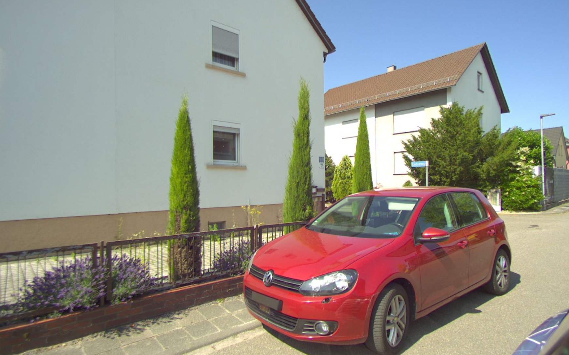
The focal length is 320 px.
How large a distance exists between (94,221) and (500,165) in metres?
17.6

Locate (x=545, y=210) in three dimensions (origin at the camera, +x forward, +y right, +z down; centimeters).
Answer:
(1626, 1291, 160)

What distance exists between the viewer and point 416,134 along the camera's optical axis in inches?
747

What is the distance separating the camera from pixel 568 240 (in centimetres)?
842

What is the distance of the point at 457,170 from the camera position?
56.8ft

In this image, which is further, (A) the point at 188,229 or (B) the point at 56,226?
(A) the point at 188,229

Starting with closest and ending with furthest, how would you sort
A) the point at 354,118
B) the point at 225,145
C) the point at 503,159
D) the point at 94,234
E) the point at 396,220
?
the point at 396,220 → the point at 94,234 → the point at 225,145 → the point at 503,159 → the point at 354,118

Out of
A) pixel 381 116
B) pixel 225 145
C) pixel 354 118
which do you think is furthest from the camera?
pixel 354 118

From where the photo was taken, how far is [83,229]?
6792mm

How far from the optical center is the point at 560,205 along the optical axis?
19.3 metres

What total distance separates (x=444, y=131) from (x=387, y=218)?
47.5 ft

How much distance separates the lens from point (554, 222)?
39.9 feet

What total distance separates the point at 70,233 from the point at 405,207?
6.55 m

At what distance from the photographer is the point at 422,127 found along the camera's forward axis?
1974 centimetres

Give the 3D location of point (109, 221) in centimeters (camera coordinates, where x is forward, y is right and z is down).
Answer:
(711, -390, 96)

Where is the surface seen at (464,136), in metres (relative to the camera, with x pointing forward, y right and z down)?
(16.25, 8.97, -1.98)

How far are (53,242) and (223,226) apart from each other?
4051 millimetres

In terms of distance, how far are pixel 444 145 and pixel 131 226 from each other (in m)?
16.6

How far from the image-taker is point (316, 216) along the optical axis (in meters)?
4.48

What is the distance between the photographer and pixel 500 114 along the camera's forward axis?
25993 mm

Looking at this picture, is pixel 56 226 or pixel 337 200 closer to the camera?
pixel 337 200

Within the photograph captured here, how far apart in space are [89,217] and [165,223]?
1.70m

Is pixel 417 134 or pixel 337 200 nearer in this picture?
pixel 337 200
